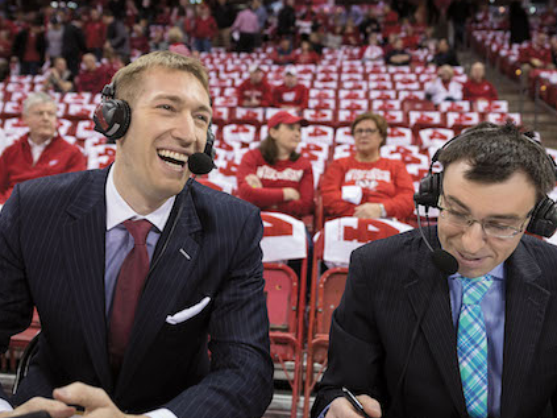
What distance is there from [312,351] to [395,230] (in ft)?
2.82

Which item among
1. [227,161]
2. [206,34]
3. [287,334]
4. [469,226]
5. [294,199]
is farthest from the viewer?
[206,34]

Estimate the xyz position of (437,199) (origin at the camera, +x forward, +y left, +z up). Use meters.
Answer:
(1.44, -0.41, 0.02)

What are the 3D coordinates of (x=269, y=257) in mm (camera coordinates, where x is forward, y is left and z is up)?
(3217, 52, -277)

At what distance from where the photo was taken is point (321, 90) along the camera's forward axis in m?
9.73

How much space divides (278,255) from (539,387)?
1.91 meters

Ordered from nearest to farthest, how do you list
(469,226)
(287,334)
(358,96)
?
(469,226), (287,334), (358,96)

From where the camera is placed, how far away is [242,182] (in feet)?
13.9

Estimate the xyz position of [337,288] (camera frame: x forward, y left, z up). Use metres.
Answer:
(3.01, -0.32, -0.42)

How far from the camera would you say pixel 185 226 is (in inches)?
58.0

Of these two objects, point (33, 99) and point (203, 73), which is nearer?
point (203, 73)

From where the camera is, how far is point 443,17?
55.7ft

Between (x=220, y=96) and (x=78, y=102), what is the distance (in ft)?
7.55

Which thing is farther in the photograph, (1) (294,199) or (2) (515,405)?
(1) (294,199)

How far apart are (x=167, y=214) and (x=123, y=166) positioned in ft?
0.55

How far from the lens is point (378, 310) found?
1.49 m

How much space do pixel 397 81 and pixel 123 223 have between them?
953 centimetres

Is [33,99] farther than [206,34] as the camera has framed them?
No

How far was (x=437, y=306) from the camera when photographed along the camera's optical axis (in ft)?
4.77

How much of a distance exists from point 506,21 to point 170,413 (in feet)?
58.5

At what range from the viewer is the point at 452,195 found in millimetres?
1345

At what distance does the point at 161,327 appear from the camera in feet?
4.58

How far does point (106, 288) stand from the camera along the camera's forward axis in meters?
1.46
